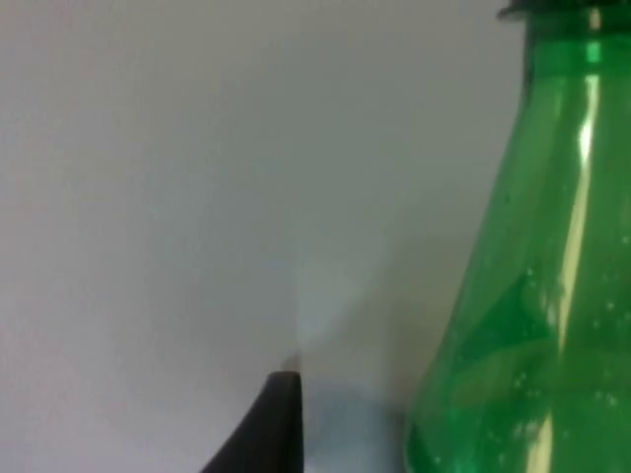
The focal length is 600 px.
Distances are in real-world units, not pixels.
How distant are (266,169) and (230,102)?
1.3 cm

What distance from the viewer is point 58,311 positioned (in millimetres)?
117

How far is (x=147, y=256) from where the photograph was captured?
11.4 cm

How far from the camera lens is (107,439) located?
0.402 ft

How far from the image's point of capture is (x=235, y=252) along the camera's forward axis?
113mm

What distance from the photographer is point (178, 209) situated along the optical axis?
4.39 inches

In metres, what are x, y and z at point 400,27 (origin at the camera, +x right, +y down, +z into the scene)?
(0.014, -0.038, 0.104)

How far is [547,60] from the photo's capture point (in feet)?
0.342

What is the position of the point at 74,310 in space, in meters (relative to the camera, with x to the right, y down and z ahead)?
(-0.047, 0.012, 0.116)

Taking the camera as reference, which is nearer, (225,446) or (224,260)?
(225,446)

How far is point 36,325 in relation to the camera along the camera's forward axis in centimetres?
11.7

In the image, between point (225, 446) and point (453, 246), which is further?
point (453, 246)

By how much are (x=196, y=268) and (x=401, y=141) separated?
45 mm

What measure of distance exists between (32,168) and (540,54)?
0.092m

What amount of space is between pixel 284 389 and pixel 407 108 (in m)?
0.054

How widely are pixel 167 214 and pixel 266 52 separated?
34mm

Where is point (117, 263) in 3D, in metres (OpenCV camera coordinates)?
(-0.038, 0.003, 0.114)

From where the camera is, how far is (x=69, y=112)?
10.8cm

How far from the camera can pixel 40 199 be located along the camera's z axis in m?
0.112

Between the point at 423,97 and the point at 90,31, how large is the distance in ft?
0.192
